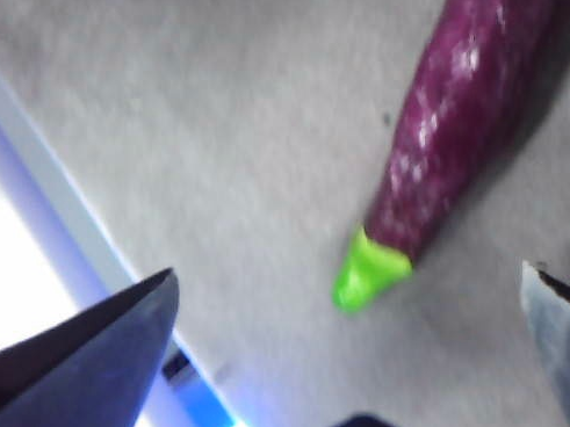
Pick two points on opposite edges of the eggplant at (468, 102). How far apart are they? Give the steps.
Real span ≈ 3.1 cm
Edge pixels: (413, 77), (510, 121)
Span in the image = sqrt((510 - 413)^2 + (121 - 77)^2) = 107 px
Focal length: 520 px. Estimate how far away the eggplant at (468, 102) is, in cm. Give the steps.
Depth = focal length * real span / span in the image = 520 * 3.1 / 107 = 15.1 cm
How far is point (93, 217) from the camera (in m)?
0.21
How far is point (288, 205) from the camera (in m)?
0.19
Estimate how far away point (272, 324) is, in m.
0.19
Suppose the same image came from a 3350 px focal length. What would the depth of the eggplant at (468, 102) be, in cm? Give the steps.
Depth = focal length * real span / span in the image = 3350 * 3.1 / 107 = 97.1 cm
